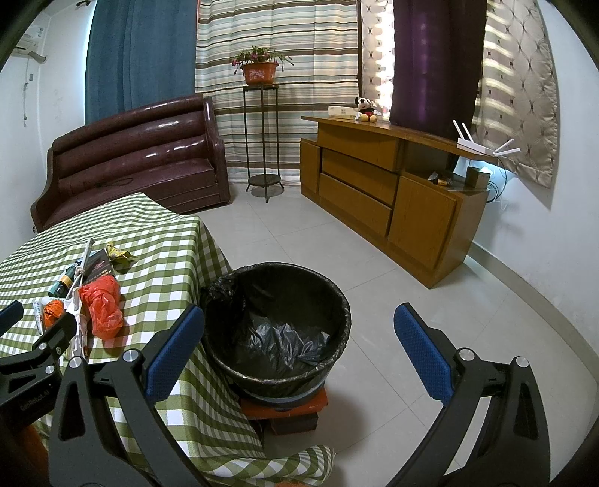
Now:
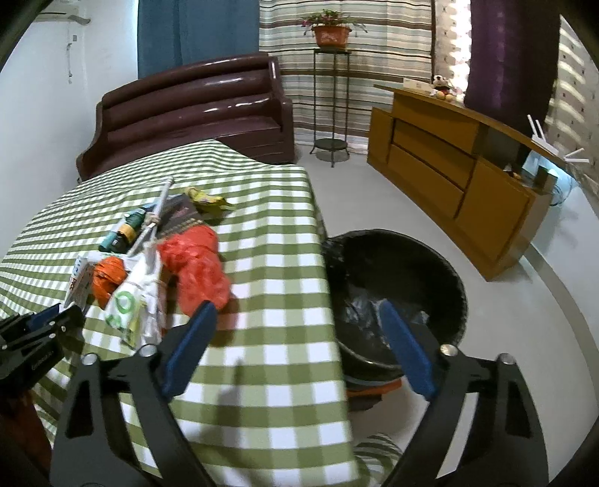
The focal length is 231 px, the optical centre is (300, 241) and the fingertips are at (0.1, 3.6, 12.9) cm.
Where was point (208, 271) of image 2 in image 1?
[104, 306]
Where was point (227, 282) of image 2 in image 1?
[119, 314]
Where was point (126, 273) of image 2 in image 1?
[64, 311]
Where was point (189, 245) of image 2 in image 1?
[94, 289]
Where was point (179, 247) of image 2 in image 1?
[89, 291]
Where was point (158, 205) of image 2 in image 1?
[83, 260]
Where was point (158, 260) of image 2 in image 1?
[80, 300]
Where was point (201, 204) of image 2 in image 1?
[113, 258]
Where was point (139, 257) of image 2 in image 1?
[71, 300]
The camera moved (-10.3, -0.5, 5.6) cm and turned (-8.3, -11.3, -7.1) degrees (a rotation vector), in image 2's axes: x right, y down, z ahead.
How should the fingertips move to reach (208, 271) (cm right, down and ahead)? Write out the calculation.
Match in image 1: (104, 306)
Lens distortion: too large to triangulate
Depth by eye ~ 14.1 cm
Right of the camera ~ -6.0 cm
Down from the camera ~ 1.9 cm
Offset = (right, down, depth) - fingertips = (-6.0, 1.9, 14.1) - (0.1, 3.6, 12.9) = (-6.1, -1.7, 1.2) cm
Between the fingers? no
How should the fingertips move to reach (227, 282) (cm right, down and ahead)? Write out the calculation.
Match in image 1: (119, 314)
Lens distortion: too large to triangulate
Depth by eye ~ 14.9 cm
Right of the camera ~ -4.9 cm
Down from the camera ~ 2.8 cm
Offset = (right, down, depth) - fingertips = (-4.9, 2.8, 14.9) - (0.1, 3.6, 12.9) = (-5.0, -0.8, 2.0) cm
Between the fingers? no
